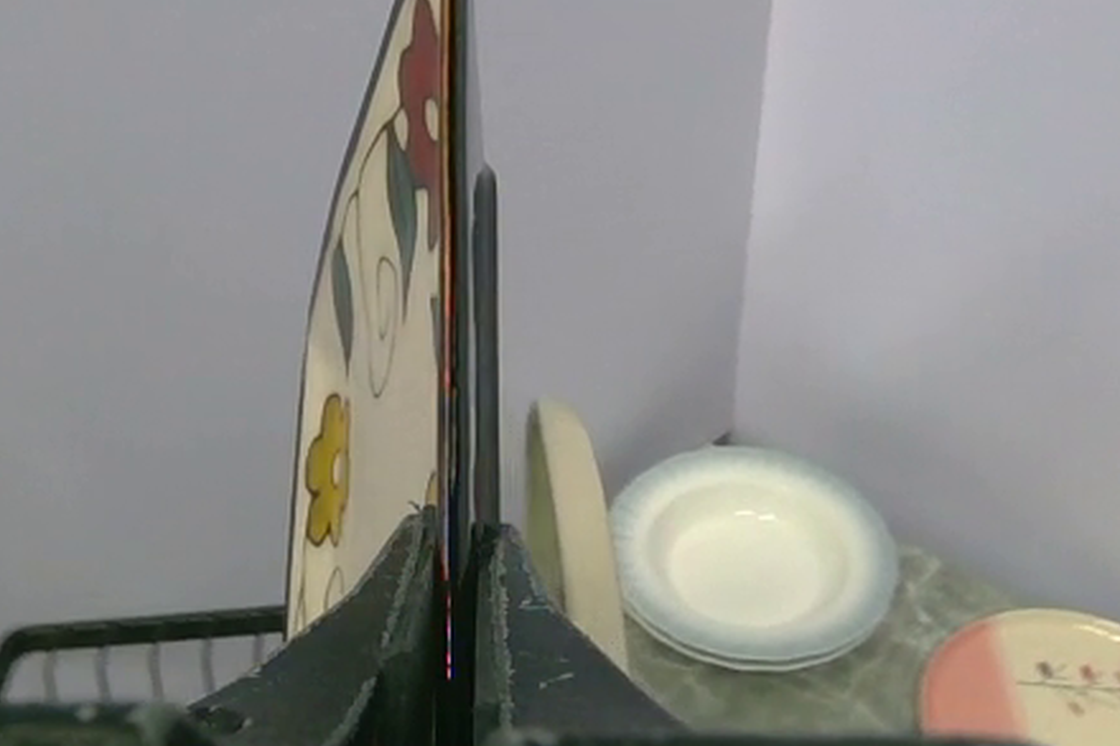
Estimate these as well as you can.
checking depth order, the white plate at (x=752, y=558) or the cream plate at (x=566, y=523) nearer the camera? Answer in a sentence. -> Between the white plate at (x=752, y=558) and the cream plate at (x=566, y=523), the one closer to the camera is the cream plate.
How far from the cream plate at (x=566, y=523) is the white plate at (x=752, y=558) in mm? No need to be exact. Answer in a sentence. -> The Euclidean distance from the white plate at (x=752, y=558) to the cream plate at (x=566, y=523) measures 527 millimetres.
